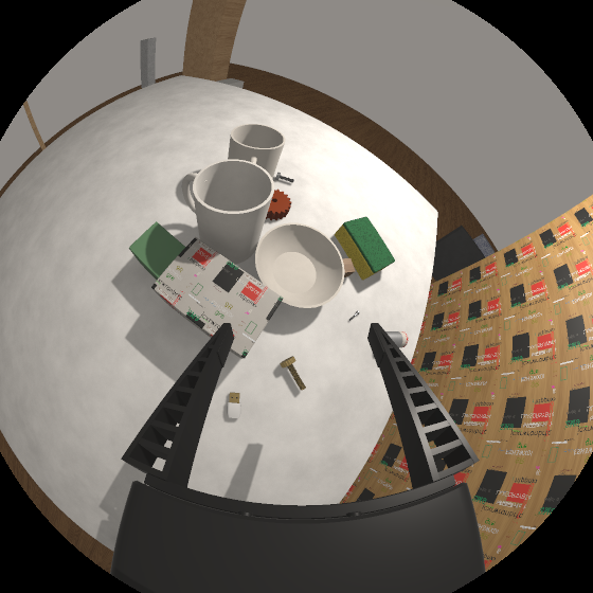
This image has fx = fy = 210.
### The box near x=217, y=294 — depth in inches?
Approximately 7.4 in

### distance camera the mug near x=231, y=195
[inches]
Approximately 9.5 in

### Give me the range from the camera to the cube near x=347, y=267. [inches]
Approximately 11.7 in

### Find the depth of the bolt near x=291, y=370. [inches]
Approximately 9.4 in

